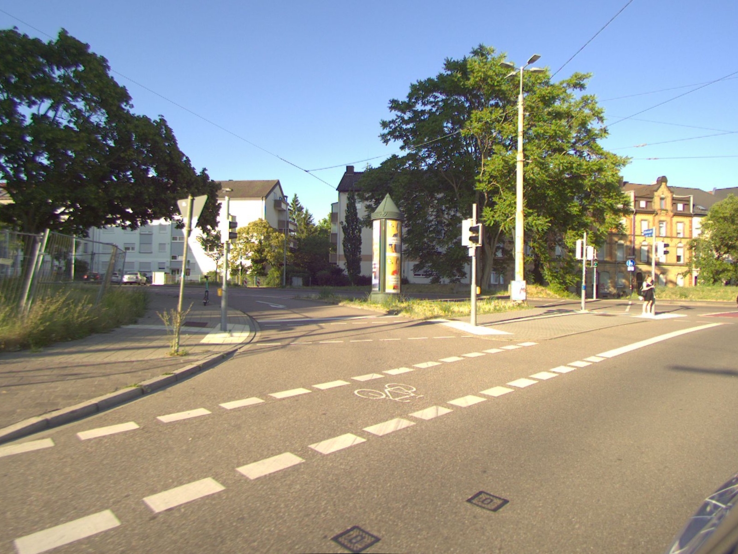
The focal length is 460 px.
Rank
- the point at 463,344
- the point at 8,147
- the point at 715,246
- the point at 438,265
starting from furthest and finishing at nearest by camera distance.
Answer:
the point at 715,246, the point at 438,265, the point at 8,147, the point at 463,344

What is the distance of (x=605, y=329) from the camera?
12.5 metres

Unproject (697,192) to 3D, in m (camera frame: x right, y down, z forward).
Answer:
(47.85, -11.80, 68.51)

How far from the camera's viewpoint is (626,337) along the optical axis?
11060 millimetres

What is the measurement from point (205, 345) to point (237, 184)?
2579 inches

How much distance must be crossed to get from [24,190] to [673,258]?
7095cm

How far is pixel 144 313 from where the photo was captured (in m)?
14.4

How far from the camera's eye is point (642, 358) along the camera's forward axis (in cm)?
842

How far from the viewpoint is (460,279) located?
4655 cm

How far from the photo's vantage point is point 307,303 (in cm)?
2232

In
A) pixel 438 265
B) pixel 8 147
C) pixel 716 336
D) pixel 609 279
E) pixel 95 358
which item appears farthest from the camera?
pixel 609 279

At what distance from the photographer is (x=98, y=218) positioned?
766 inches

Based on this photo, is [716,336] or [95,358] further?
[716,336]

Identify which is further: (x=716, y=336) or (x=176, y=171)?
(x=176, y=171)

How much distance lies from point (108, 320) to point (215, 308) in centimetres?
681

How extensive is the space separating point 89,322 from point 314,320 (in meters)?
6.96

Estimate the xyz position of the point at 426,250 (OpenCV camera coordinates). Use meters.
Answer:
(5.35, -2.38, 43.15)

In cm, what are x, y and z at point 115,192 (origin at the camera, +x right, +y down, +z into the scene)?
(-1056, -336, 1860)

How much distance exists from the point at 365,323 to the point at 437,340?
159 inches

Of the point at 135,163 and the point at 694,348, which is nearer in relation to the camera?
the point at 694,348

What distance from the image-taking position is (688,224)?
63.8 m

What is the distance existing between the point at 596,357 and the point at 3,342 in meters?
10.3

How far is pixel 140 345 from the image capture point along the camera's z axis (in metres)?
8.63
